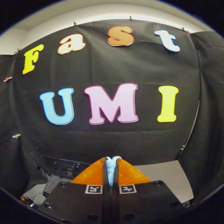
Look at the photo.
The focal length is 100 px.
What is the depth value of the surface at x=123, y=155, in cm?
77.6 cm

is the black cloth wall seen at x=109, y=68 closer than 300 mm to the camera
no

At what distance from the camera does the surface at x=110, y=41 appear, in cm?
55.1 cm

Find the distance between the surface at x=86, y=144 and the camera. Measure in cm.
77.5 cm

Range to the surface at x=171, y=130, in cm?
68.8 cm

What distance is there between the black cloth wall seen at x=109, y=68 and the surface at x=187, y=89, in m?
0.598 m

